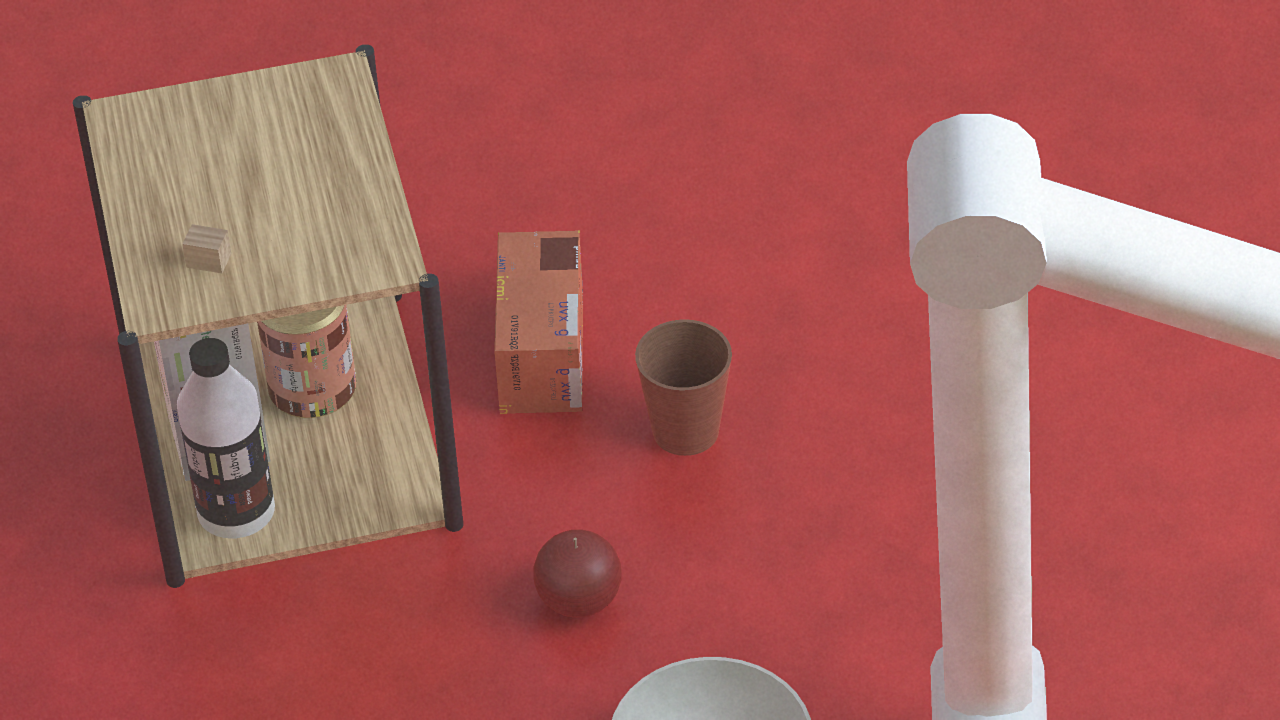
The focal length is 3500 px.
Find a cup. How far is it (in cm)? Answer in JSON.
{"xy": [684, 383], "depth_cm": 289.7}
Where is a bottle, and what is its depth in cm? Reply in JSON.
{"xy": [224, 444], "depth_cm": 273.9}
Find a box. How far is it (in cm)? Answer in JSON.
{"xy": [539, 322], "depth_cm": 288.0}
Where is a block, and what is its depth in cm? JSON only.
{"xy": [206, 248], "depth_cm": 262.3}
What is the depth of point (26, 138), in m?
3.162
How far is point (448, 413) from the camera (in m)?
2.730
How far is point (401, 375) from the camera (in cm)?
293.8
